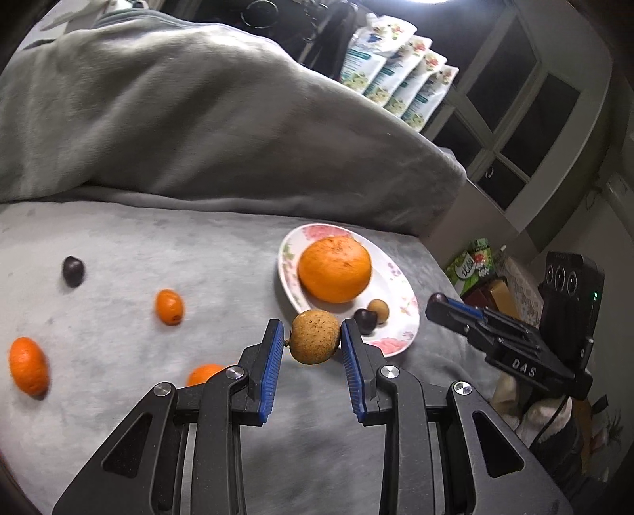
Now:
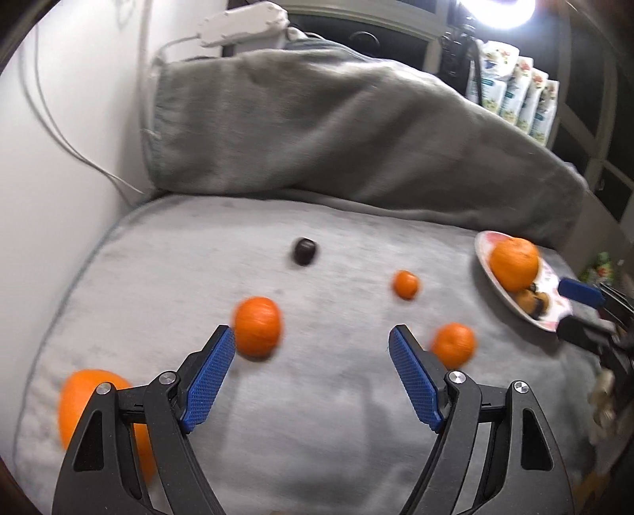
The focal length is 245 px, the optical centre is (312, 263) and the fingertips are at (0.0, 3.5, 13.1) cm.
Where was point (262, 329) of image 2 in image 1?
[22, 375]
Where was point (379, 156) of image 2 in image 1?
[174, 141]
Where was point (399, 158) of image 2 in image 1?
[198, 141]
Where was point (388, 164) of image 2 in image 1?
[186, 149]
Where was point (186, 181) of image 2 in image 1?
[3, 189]
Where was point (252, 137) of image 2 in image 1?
[49, 135]
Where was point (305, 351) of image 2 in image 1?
[67, 393]
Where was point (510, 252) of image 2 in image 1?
[324, 257]
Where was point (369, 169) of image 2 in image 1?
[163, 156]
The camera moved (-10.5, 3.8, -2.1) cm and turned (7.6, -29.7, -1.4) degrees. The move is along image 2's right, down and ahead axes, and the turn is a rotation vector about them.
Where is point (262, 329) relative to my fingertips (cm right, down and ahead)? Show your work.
In image 1: (22, 375)
Lens distortion: too large to triangulate
Depth by eye ≈ 14.5 cm
Right of the camera ≈ -3.1 cm
Down from the camera ≈ 4.1 cm
Offset = (right, down, depth) − fingertips = (-3.1, 4.1, 14.5) − (0.0, 3.5, 13.1) = (-3.1, 0.6, 1.4) cm
Between the fingers? maybe
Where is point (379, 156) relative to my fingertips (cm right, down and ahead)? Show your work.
In image 1: (174, 141)
Lens distortion: too large to triangulate
Depth by eye ≈ 28.7 cm
Right of the camera ≈ 8.7 cm
Down from the camera ≈ -13.9 cm
Offset = (right, down, depth) − fingertips = (8.7, -13.9, 28.7) − (0.0, 3.5, 13.1) = (8.7, -17.4, 15.6) cm
Between the fingers? no
